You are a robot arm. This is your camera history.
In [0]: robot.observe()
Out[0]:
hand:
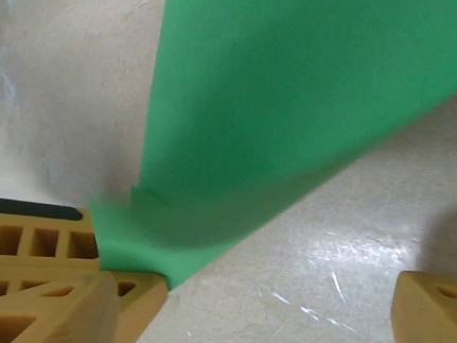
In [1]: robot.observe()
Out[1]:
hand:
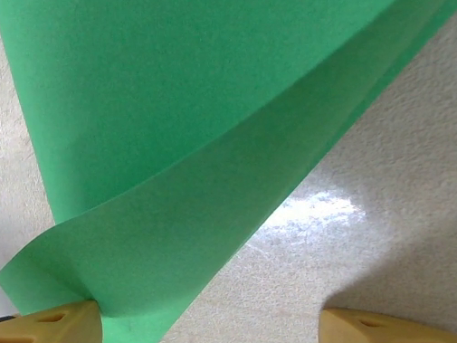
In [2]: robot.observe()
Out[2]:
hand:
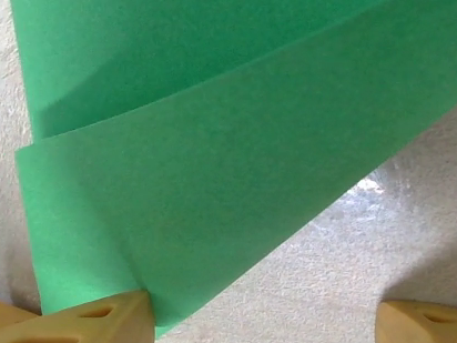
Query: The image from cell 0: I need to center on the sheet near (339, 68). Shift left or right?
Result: The sheet near (339, 68)? right.
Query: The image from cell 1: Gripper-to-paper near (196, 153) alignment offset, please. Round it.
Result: 0 cm left and 5 cm up, roughly.
